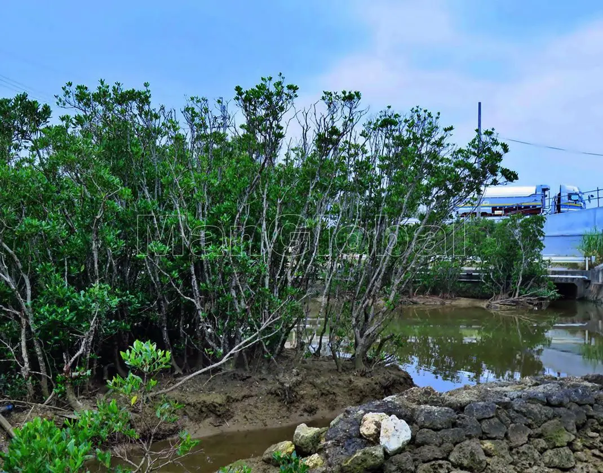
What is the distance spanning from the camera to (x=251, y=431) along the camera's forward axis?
5.51 metres

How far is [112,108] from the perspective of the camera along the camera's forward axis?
638 cm

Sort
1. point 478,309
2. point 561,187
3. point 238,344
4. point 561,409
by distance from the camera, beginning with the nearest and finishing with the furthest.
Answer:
point 561,409, point 238,344, point 478,309, point 561,187

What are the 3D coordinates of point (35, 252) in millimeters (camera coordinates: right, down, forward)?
(-2722, 165, 5215)

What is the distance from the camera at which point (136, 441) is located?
4684 mm

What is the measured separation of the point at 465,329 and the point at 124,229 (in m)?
9.09

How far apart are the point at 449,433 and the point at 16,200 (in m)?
4.53

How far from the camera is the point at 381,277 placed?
271 inches

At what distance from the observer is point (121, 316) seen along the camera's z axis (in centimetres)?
617

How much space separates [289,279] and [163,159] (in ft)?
7.43

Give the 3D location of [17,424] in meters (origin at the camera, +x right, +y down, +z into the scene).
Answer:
(-2.71, 1.80, 4.87)

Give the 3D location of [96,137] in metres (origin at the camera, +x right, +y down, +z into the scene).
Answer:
(-2.69, -1.29, 6.66)

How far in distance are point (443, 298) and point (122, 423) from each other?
15123 millimetres

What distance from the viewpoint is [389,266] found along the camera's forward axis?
7391 millimetres

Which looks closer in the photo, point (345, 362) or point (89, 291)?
point (89, 291)

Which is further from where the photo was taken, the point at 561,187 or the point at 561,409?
the point at 561,187

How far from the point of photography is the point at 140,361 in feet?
9.12

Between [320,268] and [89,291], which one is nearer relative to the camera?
[89,291]

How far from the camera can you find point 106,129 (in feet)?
21.3

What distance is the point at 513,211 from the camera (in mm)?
24109

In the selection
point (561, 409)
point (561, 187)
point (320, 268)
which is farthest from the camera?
point (561, 187)

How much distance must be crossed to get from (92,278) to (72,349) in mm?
866

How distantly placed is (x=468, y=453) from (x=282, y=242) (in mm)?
3586
